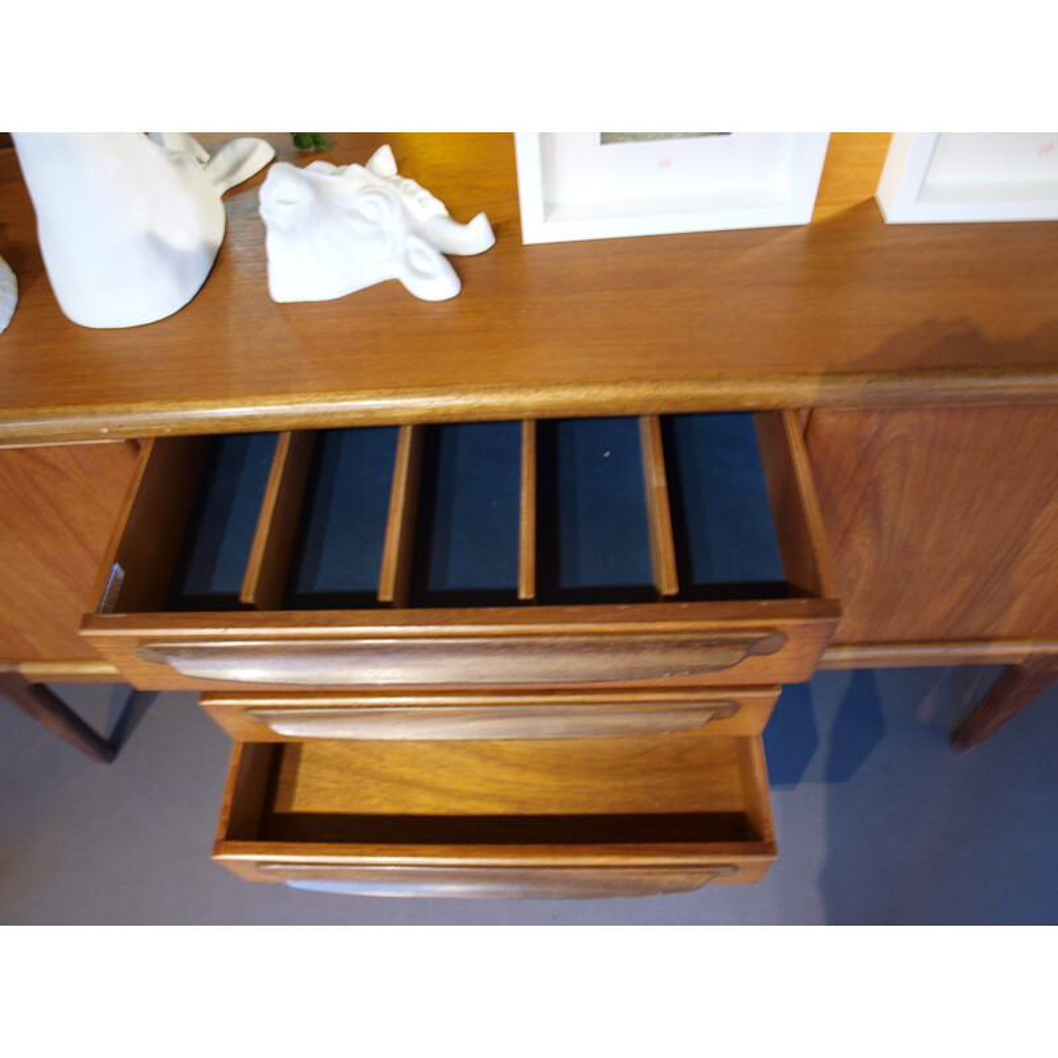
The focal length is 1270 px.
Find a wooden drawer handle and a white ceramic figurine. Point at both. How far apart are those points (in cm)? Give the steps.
Wooden drawer handle: at (466, 656), depth ≈ 84.4 cm
White ceramic figurine: at (128, 217), depth ≈ 86.1 cm
Gap across the image ≈ 37.6 cm
Depth gap = 86.1 - 84.4 = 1.7 cm
Total distance = √(gap across the image² + depth gap²) = √(37.6² + 1.7²) = 37.6 cm
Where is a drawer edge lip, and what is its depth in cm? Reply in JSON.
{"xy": [472, 618], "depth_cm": 82.3}
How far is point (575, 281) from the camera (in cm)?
90.6
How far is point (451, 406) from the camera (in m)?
0.849
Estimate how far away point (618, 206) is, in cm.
92.6
